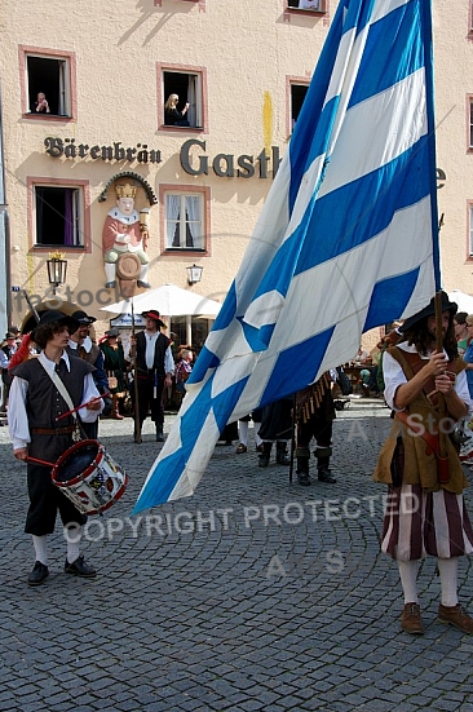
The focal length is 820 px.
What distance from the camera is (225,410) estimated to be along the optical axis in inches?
147

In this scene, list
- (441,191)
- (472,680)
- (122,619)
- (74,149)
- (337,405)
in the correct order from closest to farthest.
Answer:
(472,680) → (122,619) → (337,405) → (74,149) → (441,191)

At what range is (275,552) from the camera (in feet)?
20.0

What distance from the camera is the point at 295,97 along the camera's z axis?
912 inches

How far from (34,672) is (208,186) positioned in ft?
62.0

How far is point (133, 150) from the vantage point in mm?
20968

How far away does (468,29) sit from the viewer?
81.3 feet

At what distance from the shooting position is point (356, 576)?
5.47 meters

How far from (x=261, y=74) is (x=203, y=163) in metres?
3.03

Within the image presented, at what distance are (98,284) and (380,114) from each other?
56.9 feet

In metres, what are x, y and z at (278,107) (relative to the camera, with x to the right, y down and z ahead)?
(1.16, -6.82, 22.56)

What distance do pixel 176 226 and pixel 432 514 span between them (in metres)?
18.1

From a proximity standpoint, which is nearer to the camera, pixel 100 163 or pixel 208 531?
pixel 208 531

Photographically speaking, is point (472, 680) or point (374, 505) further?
point (374, 505)

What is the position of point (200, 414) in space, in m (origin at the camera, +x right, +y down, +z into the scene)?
(-0.17, 0.27, 3.81)

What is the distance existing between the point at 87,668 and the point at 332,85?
313 centimetres

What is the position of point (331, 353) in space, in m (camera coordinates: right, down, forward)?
(0.44, -0.01, 3.81)

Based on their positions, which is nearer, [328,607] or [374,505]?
[328,607]

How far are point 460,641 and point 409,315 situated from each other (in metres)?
1.75

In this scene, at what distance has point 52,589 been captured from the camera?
17.8 ft

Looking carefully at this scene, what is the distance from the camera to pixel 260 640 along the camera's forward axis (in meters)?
4.43

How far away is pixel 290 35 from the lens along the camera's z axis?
22531 millimetres

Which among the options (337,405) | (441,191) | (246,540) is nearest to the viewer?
(246,540)
